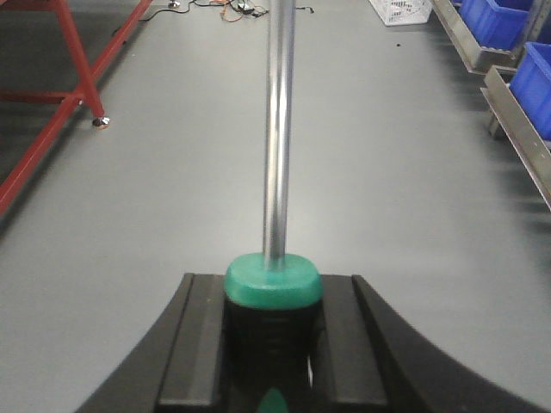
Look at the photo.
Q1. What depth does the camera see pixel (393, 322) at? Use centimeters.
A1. roughly 9.3 centimeters

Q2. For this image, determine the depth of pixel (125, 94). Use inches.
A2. roughly 85.2 inches

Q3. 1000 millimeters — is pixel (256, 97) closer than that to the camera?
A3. no

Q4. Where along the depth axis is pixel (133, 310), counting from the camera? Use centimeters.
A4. roughly 132.9 centimeters

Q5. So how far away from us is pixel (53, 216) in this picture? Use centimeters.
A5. roughly 159.8 centimeters

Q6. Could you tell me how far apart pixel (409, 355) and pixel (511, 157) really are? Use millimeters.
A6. roughly 2038 millimeters

